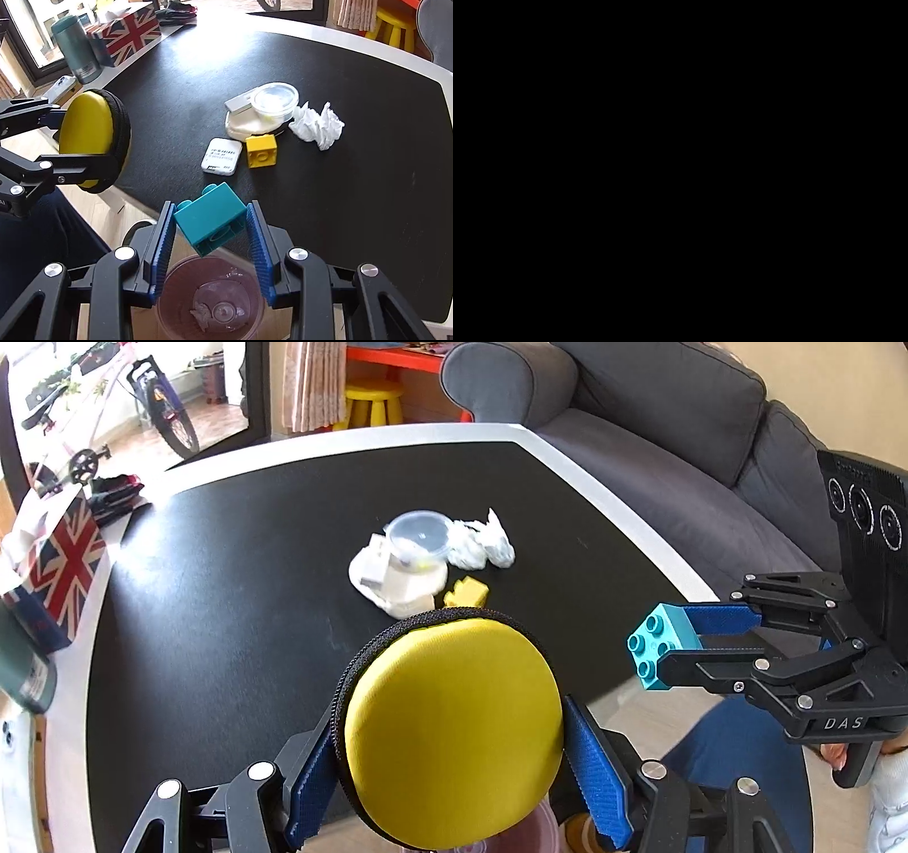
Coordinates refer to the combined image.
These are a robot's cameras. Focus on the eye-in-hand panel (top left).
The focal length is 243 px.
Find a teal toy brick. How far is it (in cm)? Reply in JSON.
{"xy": [210, 222], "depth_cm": 10.9}
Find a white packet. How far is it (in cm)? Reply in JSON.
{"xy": [221, 156], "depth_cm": 28.1}
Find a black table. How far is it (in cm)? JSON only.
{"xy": [367, 209], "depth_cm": 21.3}
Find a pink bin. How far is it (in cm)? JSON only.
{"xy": [169, 319], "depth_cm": 40.6}
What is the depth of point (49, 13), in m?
1.98
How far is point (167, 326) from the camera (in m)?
0.37
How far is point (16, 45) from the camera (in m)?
1.28
